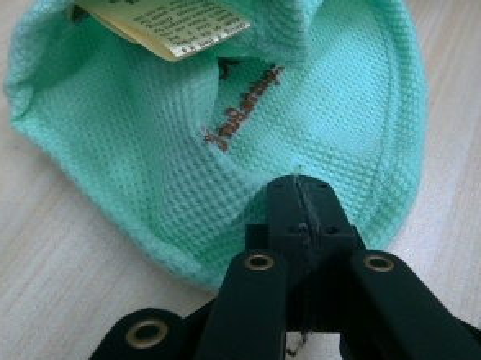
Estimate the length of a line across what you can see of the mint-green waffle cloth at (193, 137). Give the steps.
Real size ≈ 12.9 cm
Edges: (28, 137), (422, 137)
Size in pixels = 422 - 28 = 394 px
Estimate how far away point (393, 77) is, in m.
0.138
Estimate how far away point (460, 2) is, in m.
0.169
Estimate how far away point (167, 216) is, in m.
0.089
